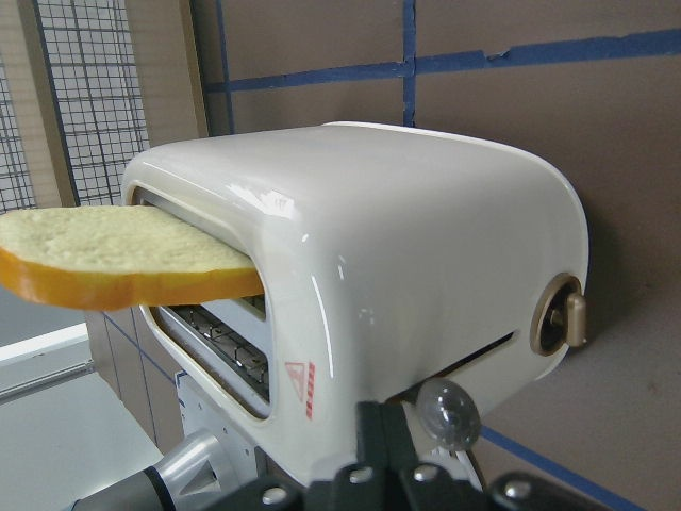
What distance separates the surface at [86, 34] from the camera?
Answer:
roughly 650 millimetres
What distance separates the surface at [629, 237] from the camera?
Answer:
roughly 236 millimetres
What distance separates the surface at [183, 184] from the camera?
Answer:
roughly 221 millimetres
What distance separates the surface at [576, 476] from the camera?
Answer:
roughly 288 millimetres
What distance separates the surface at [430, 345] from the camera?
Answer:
roughly 178 millimetres
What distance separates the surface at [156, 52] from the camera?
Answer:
roughly 559 millimetres
